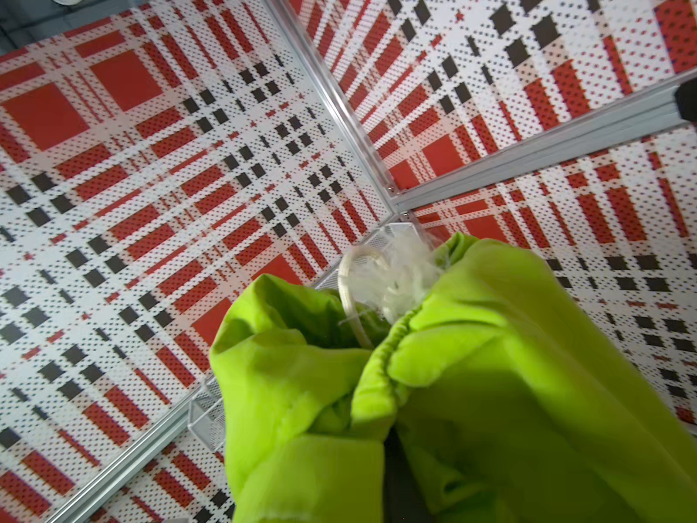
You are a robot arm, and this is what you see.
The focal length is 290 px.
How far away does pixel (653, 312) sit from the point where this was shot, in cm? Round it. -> It's roughly 37 centimetres from the lens.
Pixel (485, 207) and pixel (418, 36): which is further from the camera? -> My answer is pixel (485, 207).
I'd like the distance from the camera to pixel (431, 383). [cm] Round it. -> It's 8 centimetres away.
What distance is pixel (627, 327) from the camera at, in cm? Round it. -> Estimated at 41 centimetres.
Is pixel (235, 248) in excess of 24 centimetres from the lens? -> yep
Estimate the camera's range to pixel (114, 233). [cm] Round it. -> Looks like 45 centimetres.
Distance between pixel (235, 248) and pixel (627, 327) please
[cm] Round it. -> The distance is about 62 centimetres.
